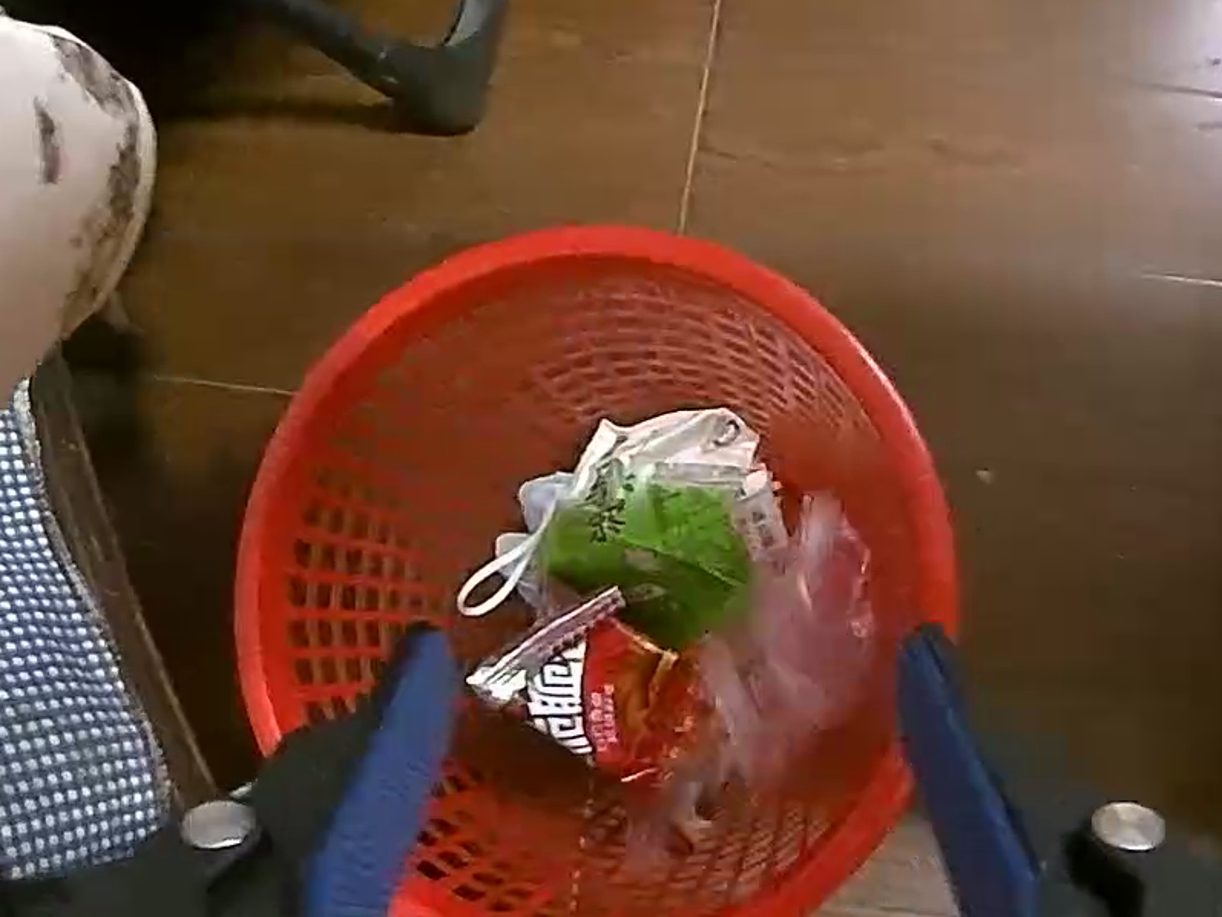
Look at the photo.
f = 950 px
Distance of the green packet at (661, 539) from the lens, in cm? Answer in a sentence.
The estimated depth of the green packet at (661, 539) from the camera is 31.3 centimetres.
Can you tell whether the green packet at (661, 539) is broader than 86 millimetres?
No
